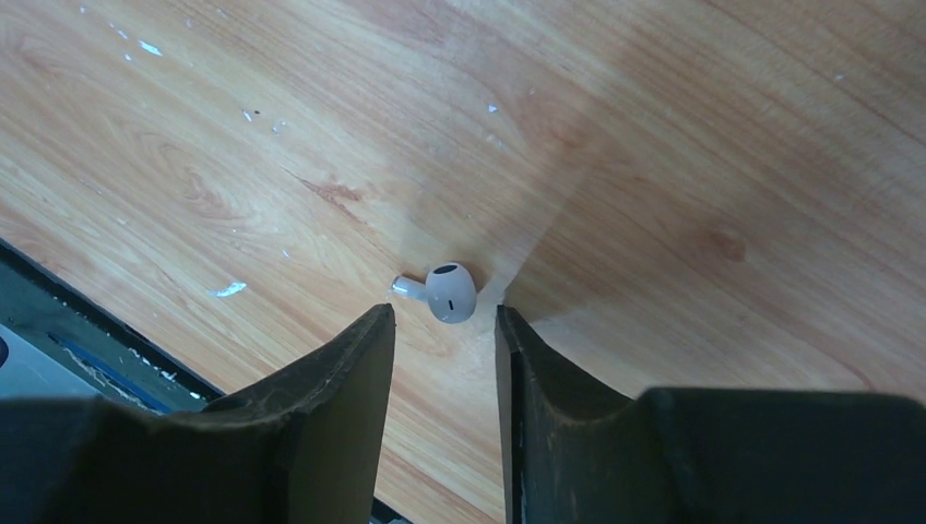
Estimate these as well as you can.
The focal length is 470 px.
The estimated depth of the white earbud at pixel x=448, y=288 from the camera is 14 centimetres.
